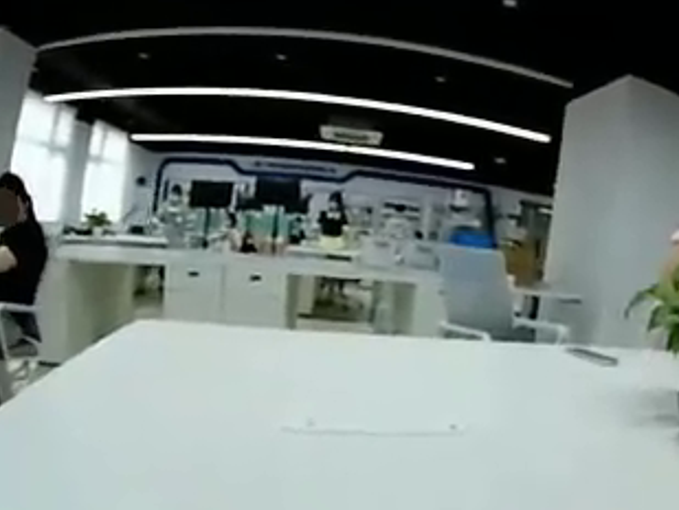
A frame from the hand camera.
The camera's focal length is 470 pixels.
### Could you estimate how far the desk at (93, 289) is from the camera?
Maybe 286.3 cm.

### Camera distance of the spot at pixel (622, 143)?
262.5 cm or so.

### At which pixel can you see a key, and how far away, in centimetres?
I don't see the key anywhere in the frame.

